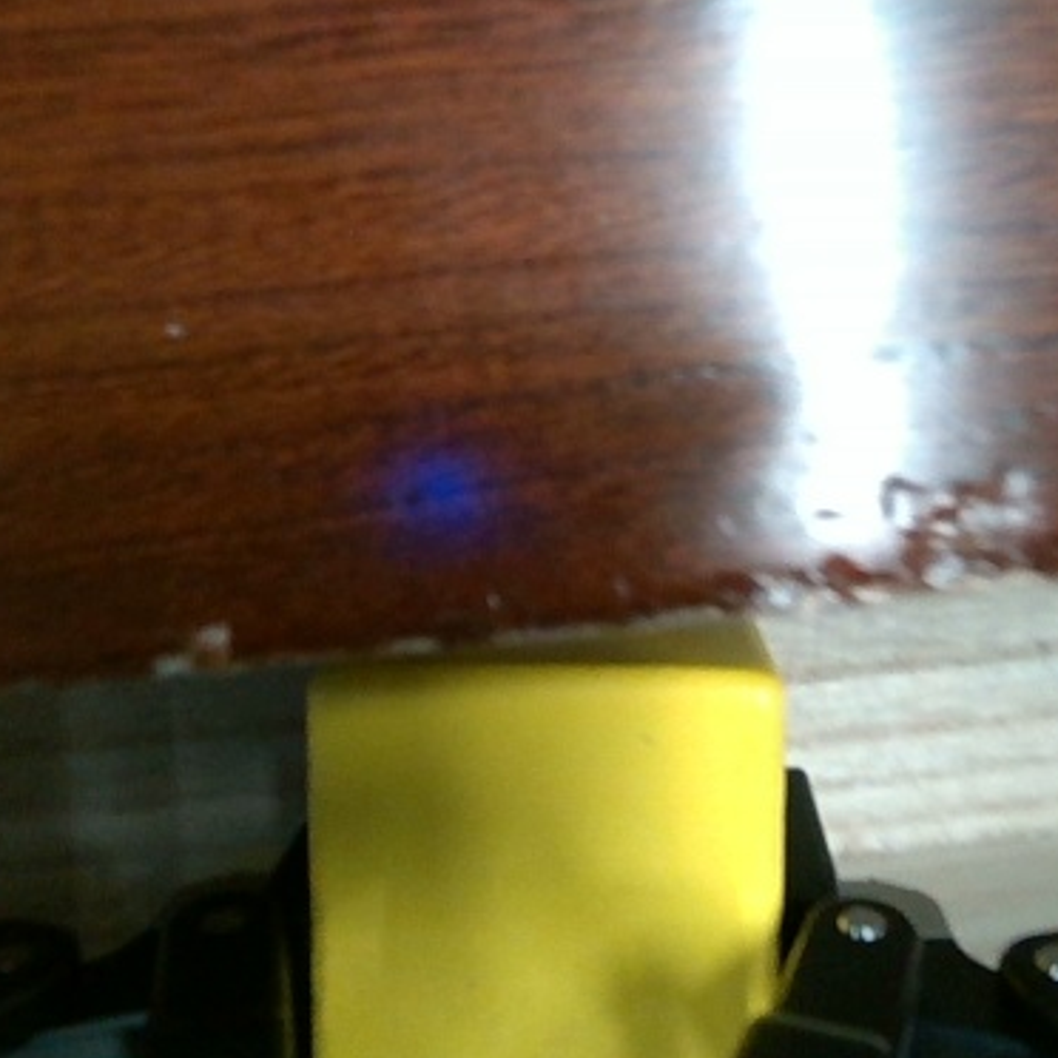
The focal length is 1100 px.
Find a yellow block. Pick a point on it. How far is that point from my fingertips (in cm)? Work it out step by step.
Where the fingertips would meet: pixel (580, 828), depth ≈ 16.4 cm
Yellow block: pixel (547, 834), depth ≈ 11.5 cm
Forward = object depth - fingertip depth = 11.5 - 16.4 = -4.9 cm
Right of the fingertips ≈ 0.0 cm
Down from the fingertips ≈ -1.7 cm
Total distance = √(forward² + right² + down²) = √((-4.9)² + 0.0² + (-1.7)²) = 5.2 cm
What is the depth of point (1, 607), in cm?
8.5
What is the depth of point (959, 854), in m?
0.182
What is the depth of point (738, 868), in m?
0.116
